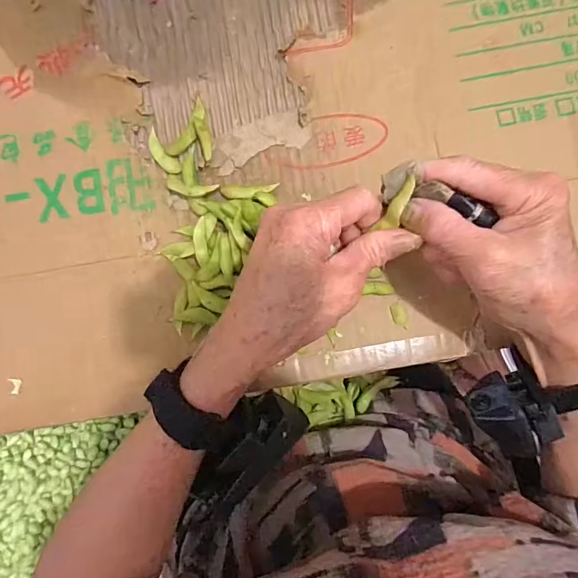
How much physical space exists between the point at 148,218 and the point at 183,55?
0.138 meters

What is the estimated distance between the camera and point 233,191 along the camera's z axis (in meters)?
0.339

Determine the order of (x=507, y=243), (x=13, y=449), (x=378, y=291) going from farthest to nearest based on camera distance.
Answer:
(x=13, y=449), (x=378, y=291), (x=507, y=243)

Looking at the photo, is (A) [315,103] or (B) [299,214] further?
(A) [315,103]

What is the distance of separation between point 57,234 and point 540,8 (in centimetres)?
42.1

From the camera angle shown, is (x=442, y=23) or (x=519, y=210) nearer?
(x=519, y=210)

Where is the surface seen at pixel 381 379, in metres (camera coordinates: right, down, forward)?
(0.100, 0.098, 0.480)

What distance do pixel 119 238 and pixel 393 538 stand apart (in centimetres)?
29.2

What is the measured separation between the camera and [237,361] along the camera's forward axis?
24.4 cm

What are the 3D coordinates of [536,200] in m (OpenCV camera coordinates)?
(0.130, -0.047, 0.235)

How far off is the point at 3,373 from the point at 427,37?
418mm

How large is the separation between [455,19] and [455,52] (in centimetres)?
2.8

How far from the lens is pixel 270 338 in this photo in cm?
24.2

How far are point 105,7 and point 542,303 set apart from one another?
15.42 inches

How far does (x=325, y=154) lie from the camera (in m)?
0.347

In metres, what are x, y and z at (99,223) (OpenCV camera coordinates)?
(-0.149, -0.051, 0.344)

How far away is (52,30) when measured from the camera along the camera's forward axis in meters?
0.357

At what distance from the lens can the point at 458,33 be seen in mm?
351

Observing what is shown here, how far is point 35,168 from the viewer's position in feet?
1.137

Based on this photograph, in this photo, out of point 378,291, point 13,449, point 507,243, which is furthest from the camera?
point 13,449

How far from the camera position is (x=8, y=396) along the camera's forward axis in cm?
32.7

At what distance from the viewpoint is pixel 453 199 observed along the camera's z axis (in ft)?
0.831

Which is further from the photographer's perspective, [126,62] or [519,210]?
[126,62]
